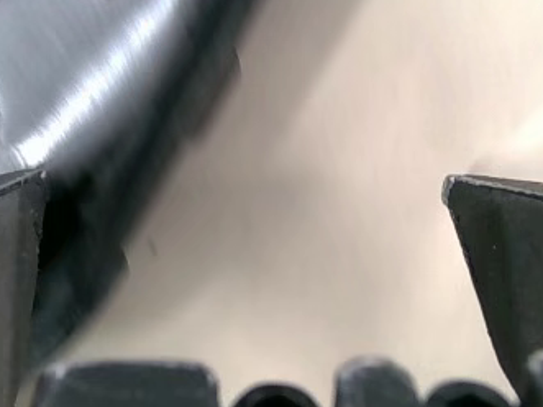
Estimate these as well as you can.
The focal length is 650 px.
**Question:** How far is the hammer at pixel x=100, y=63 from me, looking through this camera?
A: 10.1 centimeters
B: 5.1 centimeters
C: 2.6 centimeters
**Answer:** A

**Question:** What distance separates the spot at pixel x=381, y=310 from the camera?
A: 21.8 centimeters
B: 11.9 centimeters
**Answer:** B

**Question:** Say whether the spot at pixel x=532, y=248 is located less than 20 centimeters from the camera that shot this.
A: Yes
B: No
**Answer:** A

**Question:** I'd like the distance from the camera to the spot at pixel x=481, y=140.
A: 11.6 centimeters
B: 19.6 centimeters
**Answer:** A

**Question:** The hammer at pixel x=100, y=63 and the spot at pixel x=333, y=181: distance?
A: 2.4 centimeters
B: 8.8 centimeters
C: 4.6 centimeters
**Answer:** C

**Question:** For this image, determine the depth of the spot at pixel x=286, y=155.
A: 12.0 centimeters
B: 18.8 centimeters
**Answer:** A

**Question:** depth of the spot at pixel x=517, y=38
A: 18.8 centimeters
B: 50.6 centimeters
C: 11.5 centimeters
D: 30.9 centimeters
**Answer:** C

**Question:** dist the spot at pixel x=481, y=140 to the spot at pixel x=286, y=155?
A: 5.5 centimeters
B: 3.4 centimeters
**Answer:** B

